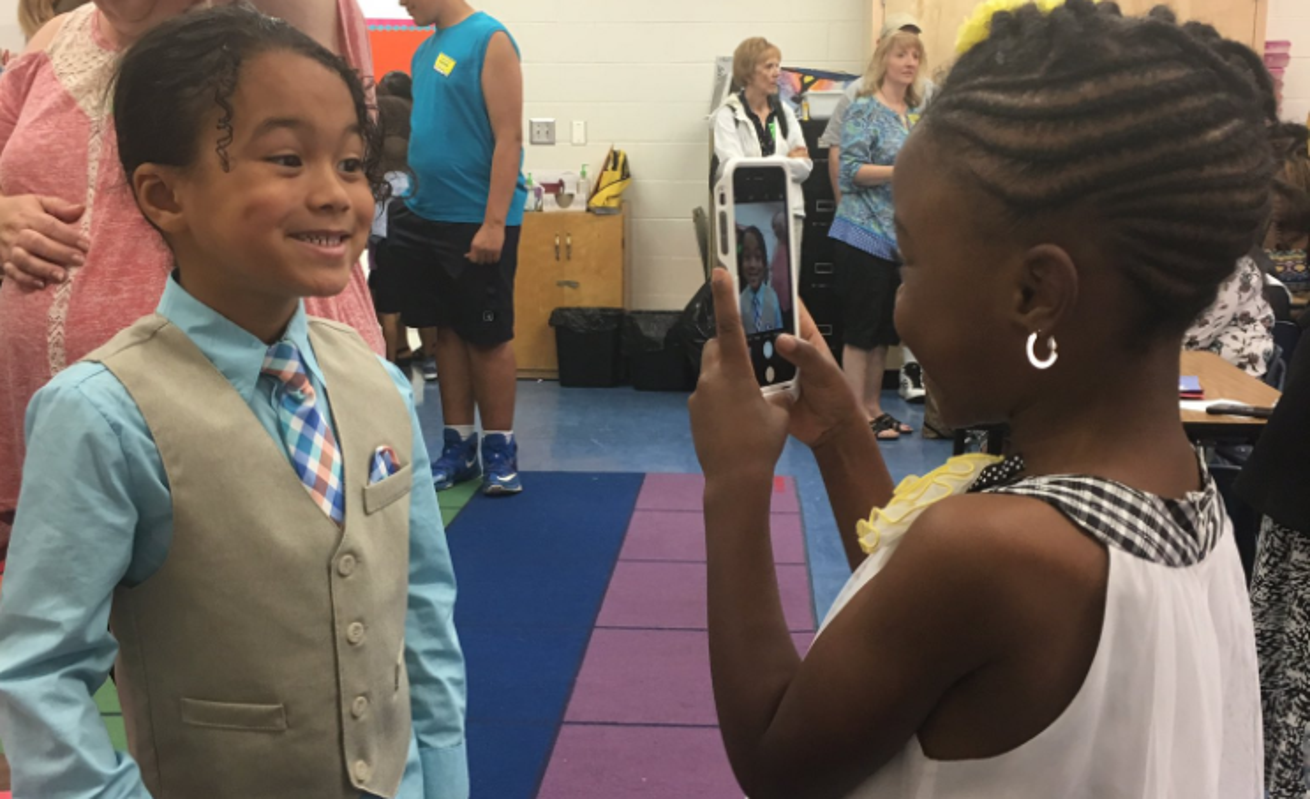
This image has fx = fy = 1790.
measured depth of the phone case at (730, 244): 108.3 cm.
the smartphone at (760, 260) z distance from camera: 108.1 cm.
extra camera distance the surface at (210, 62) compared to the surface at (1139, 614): 16.9 cm.
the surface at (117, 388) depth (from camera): 89.8 cm.
